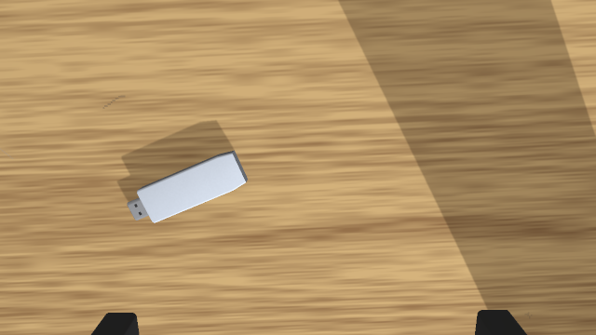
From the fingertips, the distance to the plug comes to 3 in.
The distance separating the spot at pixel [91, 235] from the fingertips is 4 in.
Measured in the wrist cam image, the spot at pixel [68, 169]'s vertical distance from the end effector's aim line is 1 in up.
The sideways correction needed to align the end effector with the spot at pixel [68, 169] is 4 in to the left.
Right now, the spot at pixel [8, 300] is 6 in from the gripper tips.
